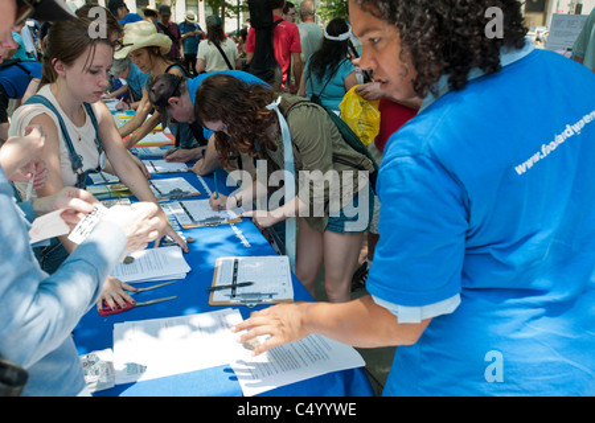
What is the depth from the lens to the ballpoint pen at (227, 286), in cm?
163.2
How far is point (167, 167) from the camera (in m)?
3.371
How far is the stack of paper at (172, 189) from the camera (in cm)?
285.7
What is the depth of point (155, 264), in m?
1.797
